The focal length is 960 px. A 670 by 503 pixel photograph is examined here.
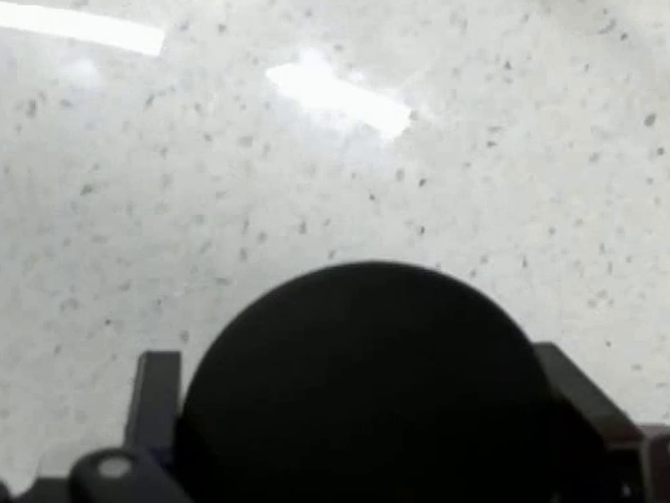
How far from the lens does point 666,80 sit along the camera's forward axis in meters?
0.249

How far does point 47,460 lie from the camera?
0.200 metres

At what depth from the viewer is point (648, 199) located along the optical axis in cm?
25.1

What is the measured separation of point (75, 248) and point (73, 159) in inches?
0.79

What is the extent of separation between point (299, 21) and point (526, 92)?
0.057 meters

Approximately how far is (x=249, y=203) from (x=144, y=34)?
45 mm

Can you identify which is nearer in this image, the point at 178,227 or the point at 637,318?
the point at 178,227

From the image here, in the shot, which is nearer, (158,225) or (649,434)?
(649,434)

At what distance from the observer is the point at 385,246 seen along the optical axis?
233 millimetres

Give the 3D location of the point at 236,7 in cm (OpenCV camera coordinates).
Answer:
(-2.3, -5.5, 21.9)

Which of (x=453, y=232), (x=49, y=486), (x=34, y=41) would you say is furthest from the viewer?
(x=453, y=232)

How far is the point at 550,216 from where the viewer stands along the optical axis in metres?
0.244

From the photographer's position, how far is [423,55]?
0.232 m

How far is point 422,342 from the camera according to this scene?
0.144 metres

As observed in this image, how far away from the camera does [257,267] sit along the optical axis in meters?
0.225

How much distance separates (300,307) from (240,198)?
0.281ft

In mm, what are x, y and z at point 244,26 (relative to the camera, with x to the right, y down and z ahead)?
(-21, -51, 220)

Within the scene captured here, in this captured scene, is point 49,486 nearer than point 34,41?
Yes

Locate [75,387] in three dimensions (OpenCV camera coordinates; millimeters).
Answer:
(-60, 31, 216)

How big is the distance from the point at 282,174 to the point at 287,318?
0.292 ft

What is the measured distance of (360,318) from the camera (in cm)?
14.2

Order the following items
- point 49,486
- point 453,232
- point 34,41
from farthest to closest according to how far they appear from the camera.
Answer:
1. point 453,232
2. point 34,41
3. point 49,486
